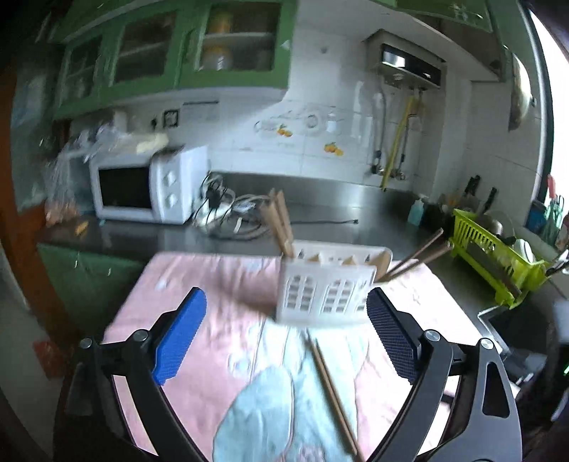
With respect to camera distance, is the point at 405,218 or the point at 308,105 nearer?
the point at 308,105

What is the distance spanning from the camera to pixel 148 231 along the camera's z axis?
644 millimetres

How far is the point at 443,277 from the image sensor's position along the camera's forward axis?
1.839 ft

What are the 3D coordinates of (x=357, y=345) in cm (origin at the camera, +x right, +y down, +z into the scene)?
(12.7, 20.6, 33.8)

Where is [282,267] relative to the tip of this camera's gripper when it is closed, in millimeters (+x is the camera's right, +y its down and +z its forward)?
(-5, 20, 188)

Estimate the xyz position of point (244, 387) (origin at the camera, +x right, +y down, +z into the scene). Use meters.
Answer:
(-0.060, 0.226, 0.250)

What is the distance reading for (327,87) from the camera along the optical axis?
33.53 inches

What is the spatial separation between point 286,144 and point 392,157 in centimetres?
54.4

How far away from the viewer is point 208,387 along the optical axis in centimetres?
23.8

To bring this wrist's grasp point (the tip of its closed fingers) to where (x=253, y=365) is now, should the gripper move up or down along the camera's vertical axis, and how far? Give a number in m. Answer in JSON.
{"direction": "down", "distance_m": 0.174}

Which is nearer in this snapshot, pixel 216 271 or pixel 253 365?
pixel 253 365

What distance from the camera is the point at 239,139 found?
3.053 ft

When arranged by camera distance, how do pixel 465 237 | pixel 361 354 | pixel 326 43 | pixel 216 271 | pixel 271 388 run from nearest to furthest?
pixel 271 388, pixel 361 354, pixel 216 271, pixel 465 237, pixel 326 43

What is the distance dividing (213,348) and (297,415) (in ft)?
0.553

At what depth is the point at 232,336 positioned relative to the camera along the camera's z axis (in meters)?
0.334

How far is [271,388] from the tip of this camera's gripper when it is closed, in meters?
0.231

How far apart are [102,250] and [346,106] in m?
1.160

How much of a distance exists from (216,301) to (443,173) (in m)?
1.167

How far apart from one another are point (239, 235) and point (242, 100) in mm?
619

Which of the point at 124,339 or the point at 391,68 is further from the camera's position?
the point at 391,68

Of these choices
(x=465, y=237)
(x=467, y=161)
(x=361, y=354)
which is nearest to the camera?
(x=361, y=354)

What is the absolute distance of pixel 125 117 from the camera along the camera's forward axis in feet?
2.361

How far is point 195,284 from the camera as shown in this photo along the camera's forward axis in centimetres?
43.5

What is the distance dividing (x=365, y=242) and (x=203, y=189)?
0.618 meters

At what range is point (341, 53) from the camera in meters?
0.767

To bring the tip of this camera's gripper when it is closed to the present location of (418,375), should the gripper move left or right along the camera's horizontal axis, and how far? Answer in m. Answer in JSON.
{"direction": "right", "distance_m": 0.046}

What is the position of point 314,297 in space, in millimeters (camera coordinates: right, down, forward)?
(45, 109, 338)
